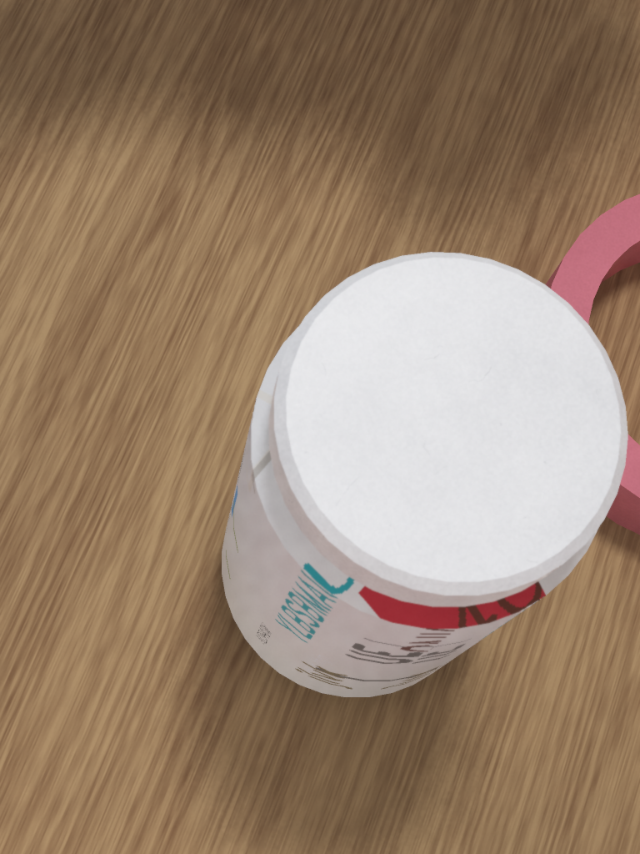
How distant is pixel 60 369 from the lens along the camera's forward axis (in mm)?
385

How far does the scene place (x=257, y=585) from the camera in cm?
30.7

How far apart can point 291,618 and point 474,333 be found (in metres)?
0.080

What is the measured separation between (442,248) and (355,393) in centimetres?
16.9

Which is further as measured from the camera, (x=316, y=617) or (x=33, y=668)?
(x=33, y=668)

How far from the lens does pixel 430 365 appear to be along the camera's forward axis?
0.827ft

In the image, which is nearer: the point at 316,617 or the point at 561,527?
the point at 561,527

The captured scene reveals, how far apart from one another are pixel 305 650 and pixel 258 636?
3.0 cm

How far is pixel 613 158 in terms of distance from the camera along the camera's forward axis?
0.425 m

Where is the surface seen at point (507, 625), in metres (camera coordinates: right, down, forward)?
(0.050, 0.053, 0.378)

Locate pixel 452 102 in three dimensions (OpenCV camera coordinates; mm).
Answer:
(40, -97, 424)

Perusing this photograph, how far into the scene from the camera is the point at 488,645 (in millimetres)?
376

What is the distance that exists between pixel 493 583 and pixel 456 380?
37 mm

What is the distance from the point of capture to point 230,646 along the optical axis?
36.8cm

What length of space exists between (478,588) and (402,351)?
0.145 feet

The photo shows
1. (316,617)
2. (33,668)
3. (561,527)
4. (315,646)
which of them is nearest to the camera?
(561,527)

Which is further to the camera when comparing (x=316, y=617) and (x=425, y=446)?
(x=316, y=617)

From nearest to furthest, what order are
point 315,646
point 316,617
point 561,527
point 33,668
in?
point 561,527 < point 316,617 < point 315,646 < point 33,668

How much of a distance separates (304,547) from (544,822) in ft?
0.479

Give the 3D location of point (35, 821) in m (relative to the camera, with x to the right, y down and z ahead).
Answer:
(-0.070, 0.097, 0.350)

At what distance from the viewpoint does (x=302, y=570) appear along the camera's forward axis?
259 mm

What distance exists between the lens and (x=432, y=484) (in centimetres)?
24.6

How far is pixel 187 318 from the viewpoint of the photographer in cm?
39.4
